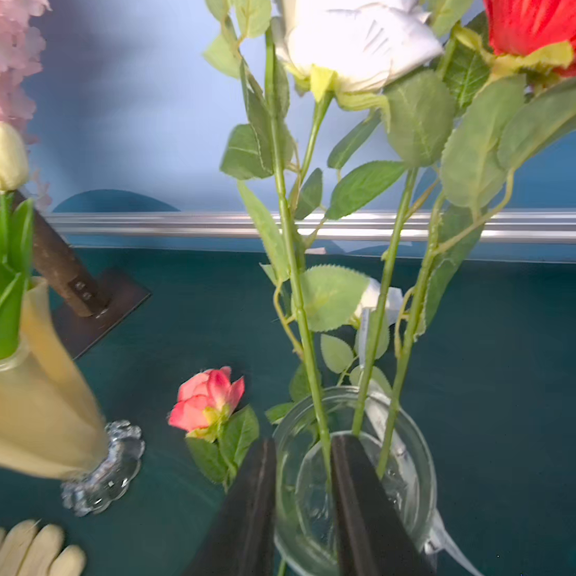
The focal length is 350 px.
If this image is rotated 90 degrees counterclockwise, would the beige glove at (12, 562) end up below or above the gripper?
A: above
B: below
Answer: B
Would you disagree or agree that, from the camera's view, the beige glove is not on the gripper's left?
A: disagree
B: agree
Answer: A
